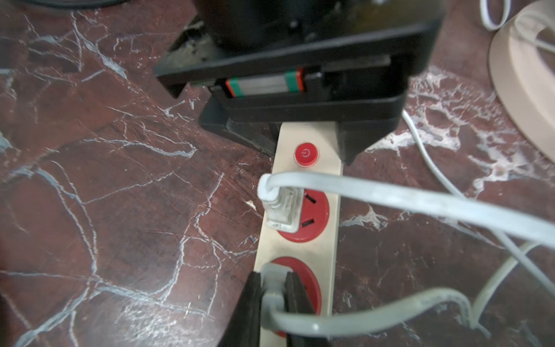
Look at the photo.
Prompt: Using the camera axes x right, y down, z forward, what are the x, y, z coordinates of the power strip in m?
Response: (0.024, 0.043, 0.112)

Prompt: Determine the vector, in m, from the camera's origin to the red button, with components along x right, y down, z forward.
Response: (0.022, -0.012, 0.133)

